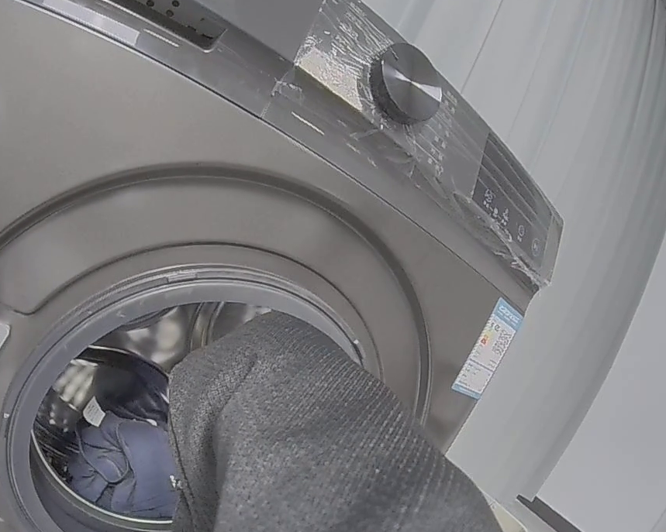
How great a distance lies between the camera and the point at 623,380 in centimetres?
204.0

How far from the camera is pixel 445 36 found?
98.2 cm

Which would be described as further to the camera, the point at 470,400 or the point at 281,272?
the point at 470,400

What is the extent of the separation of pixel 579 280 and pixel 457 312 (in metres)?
1.569

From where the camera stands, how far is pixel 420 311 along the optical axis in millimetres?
361

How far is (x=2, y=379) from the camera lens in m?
0.200

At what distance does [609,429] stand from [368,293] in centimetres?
245.0

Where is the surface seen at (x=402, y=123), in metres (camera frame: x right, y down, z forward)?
(0.052, -0.105, 0.291)

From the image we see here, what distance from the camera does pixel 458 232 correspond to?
0.357 meters

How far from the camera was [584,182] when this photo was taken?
1473 mm

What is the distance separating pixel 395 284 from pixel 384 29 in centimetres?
20.2

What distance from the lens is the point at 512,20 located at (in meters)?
1.095

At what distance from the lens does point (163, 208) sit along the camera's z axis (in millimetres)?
239

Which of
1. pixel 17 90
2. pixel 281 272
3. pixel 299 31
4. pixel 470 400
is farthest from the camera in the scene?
pixel 470 400

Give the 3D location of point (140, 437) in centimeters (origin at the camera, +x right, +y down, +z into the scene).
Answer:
(-23.5, 20.9, 42.6)

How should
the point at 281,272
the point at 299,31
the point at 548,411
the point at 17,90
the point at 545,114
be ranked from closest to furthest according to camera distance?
the point at 17,90 → the point at 299,31 → the point at 281,272 → the point at 545,114 → the point at 548,411

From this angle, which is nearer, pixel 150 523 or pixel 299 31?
pixel 299 31

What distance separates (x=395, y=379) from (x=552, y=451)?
90.32 inches

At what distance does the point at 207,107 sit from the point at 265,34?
57mm

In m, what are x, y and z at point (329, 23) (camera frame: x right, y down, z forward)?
(0.002, -0.164, 0.255)

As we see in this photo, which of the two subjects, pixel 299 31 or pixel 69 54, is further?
pixel 299 31

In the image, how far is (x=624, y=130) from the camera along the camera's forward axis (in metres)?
1.598

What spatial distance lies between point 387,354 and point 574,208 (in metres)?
1.457
